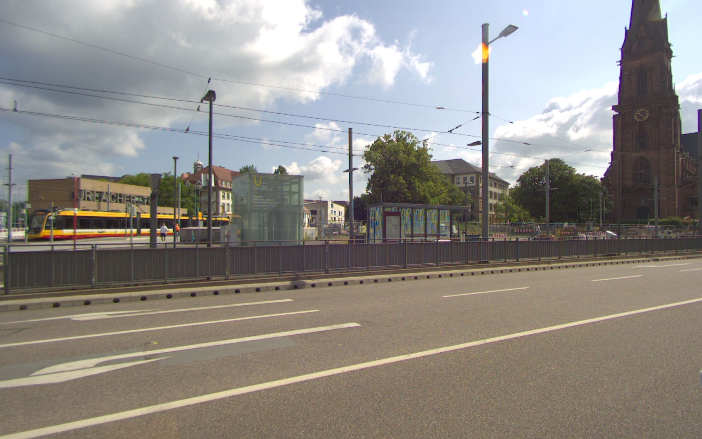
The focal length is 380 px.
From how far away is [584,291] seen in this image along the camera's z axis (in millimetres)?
8607

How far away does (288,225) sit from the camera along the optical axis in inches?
894

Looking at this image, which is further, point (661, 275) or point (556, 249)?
point (556, 249)

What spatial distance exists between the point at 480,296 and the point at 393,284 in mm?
2514

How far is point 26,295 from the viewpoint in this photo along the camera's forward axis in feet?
24.8

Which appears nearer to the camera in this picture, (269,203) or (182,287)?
(182,287)

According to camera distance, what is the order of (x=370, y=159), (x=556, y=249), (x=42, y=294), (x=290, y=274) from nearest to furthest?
(x=42, y=294) < (x=290, y=274) < (x=556, y=249) < (x=370, y=159)

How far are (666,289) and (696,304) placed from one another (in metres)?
1.88

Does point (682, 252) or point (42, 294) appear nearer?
point (42, 294)

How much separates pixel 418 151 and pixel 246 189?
205 ft

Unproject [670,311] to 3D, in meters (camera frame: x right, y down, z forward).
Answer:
(5.46, 1.50, 6.52)

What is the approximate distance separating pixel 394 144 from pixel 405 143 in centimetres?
324

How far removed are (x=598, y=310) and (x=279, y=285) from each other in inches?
271

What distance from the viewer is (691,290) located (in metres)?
8.76

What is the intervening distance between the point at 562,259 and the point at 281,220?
47.2 feet

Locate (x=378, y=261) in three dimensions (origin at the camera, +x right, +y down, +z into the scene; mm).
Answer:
(855, 1267, 12018)

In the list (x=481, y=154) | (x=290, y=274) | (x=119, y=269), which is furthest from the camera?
(x=481, y=154)

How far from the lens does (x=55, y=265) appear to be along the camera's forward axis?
26.1 ft

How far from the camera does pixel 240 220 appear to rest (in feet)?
70.2

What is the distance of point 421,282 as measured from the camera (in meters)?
10.4

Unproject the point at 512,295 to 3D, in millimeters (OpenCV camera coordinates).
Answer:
(3474, 1571, 8194)

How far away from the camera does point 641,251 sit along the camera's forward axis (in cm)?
2038

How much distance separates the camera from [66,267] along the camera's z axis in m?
8.05
